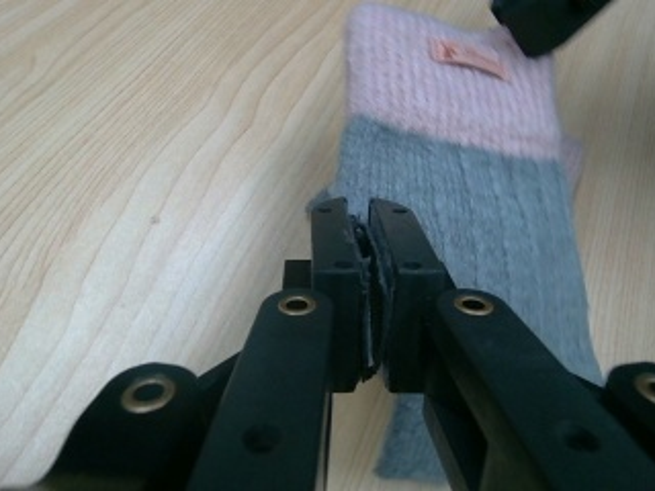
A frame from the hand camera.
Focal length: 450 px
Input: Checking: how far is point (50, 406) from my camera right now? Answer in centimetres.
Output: It's roughly 15.6 centimetres from the lens.
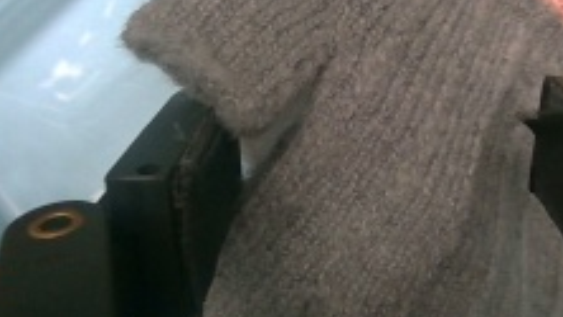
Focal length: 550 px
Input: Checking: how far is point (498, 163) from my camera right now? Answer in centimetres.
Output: It's roughly 11.4 centimetres from the lens.
